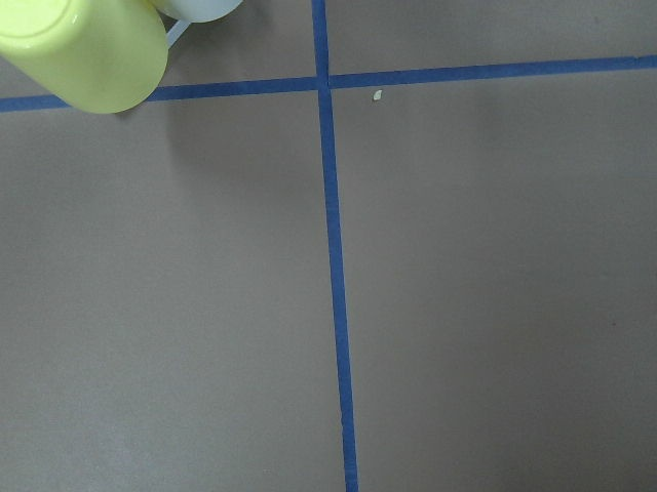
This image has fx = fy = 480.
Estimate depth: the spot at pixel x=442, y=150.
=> 35.8 cm
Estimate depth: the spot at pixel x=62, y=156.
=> 35.1 cm
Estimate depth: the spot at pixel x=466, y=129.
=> 35.7 cm
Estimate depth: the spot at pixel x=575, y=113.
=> 35.8 cm
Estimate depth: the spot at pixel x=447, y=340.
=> 37.1 cm
